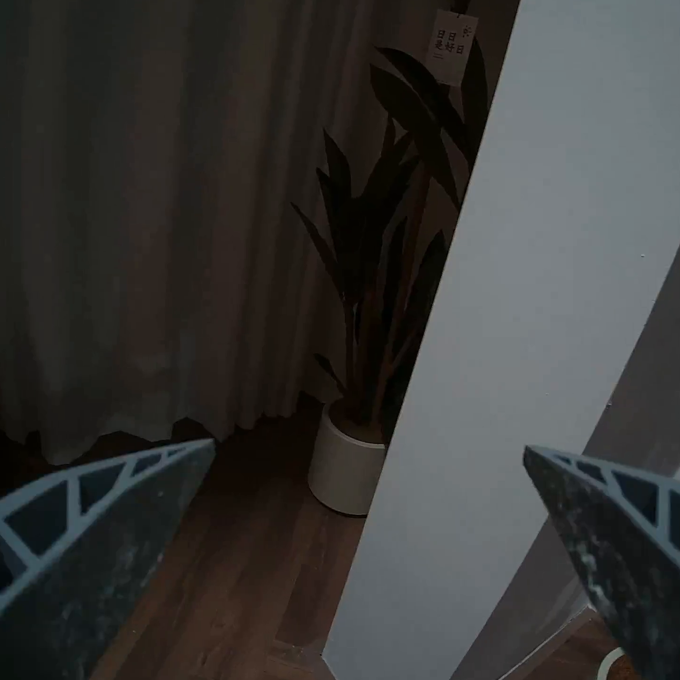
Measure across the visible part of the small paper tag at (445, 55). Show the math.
Real span ≈ 12.3 cm
Edge pixels: (438, 81), (458, 14)
Span in the image = sqrt((458 - 438)^2 + (81 - 14)^2) = 70 px
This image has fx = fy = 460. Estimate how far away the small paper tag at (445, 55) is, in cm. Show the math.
Depth = focal length * real span / span in the image = 460 * 12.3 / 70 = 80.8 cm
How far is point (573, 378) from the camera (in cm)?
37.5
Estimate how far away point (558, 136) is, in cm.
37.2
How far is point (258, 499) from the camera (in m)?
1.044
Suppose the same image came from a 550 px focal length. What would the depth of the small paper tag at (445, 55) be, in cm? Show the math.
Depth = focal length * real span / span in the image = 550 * 12.3 / 70 = 96.6 cm
